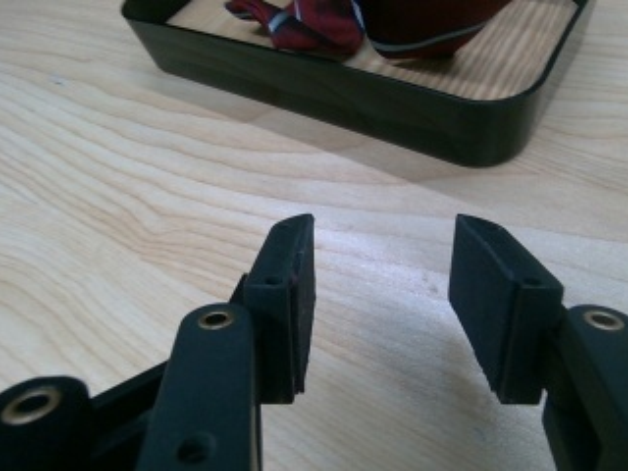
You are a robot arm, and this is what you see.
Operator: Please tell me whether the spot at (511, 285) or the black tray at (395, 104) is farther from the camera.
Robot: Farther: the black tray at (395, 104)
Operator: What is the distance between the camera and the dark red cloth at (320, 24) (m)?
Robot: The camera is 0.178 m from the dark red cloth at (320, 24).
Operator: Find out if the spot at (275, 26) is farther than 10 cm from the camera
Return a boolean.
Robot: True
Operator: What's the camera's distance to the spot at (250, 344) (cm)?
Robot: Depth: 6.5 cm.
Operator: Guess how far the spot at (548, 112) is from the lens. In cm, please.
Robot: 15.2 cm from the camera.
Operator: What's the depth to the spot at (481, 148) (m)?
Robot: Looks like 0.137 m.
